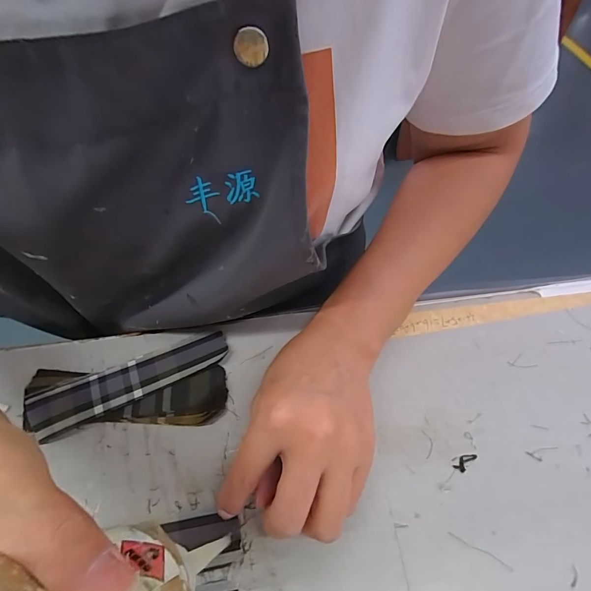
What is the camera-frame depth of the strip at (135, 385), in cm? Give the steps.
Opposite edges: (23, 414), (224, 334)
Physical span across the view ~ 15.8 cm
Span in the image = sqrt((224 - 23)**2 + (414 - 334)**2) = 216 px
Focal length ~ 360 px
Depth = focal length * physical span / span in the image = 360 * 15.8 / 216 = 26.3 cm
